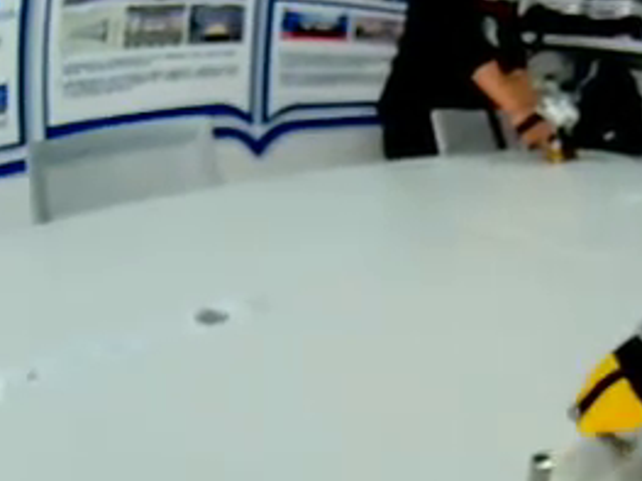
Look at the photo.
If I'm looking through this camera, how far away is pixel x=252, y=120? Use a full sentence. In camera coordinates, pixel x=252, y=120 has a depth of 236.2 cm.
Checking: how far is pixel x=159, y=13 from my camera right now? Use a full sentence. The z-distance from the camera to pixel x=159, y=13 is 196.2 cm.
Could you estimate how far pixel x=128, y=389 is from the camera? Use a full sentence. The z-distance from the camera to pixel x=128, y=389 is 42.4 cm.
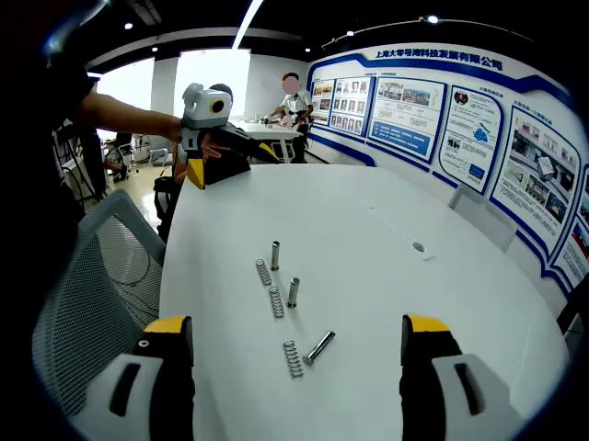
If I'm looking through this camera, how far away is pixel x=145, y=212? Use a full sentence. In camera coordinates, pixel x=145, y=212 has a depth of 174.0 cm.
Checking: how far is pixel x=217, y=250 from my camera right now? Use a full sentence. The z-distance from the camera to pixel x=217, y=250 is 36.3 cm.
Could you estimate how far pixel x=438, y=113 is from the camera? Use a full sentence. The z-distance from the camera to pixel x=438, y=113 is 148.6 cm.
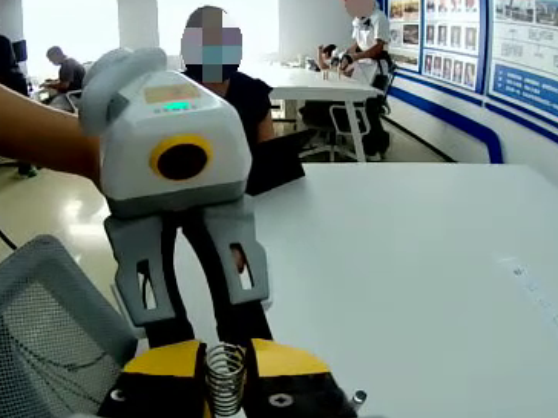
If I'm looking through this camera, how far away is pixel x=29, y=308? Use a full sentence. In camera coordinates, pixel x=29, y=308 has a depth of 22.5 cm.
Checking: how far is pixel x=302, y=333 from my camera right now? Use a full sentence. The z-distance from the camera to pixel x=302, y=333 is 36.2 cm.
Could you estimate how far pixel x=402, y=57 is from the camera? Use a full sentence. The z-distance from the camera to pixel x=402, y=57 is 364.2 cm.
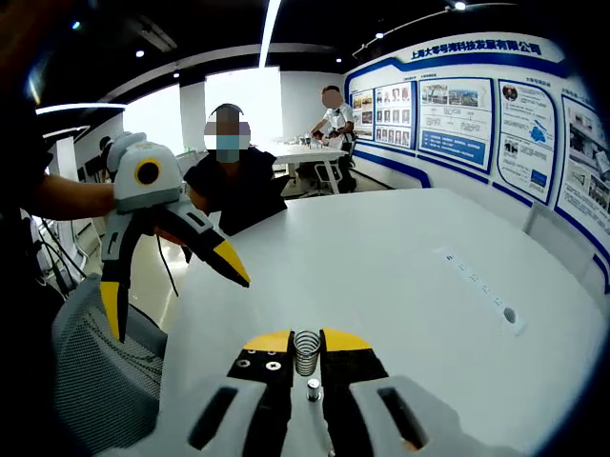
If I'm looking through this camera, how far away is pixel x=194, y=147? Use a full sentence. In camera coordinates, pixel x=194, y=147 has a depth of 363.3 cm.
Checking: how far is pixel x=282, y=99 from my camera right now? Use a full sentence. The z-distance from the camera to pixel x=282, y=99 is 365.1 cm.
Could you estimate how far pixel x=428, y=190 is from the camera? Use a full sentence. The z-distance from the camera to pixel x=428, y=190 is 84.7 cm.
